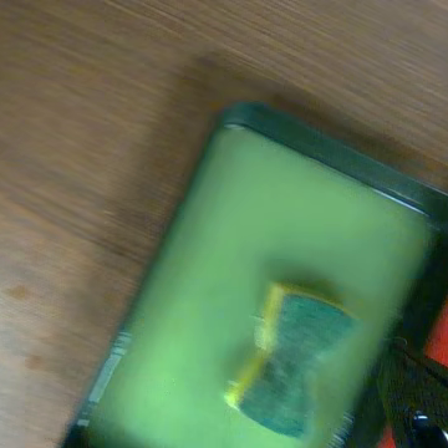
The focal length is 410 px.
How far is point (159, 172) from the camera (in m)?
0.294
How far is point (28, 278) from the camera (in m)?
0.292
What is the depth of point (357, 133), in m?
0.296
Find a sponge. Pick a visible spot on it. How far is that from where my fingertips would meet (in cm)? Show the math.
Where the fingertips would meet: at (181, 367), depth ≈ 9.5 cm
Sponge: at (296, 355), depth ≈ 26.6 cm
Forward = object depth − fingertip depth = 26.6 − 9.5 = 17.1 cm
Right of the fingertips ≈ 7.4 cm
Down from the fingertips ≈ 5.2 cm
Straight-line distance = √(forward² + right² + down²) = √(17.1² + 7.4² + 5.2²) = 19.3 cm
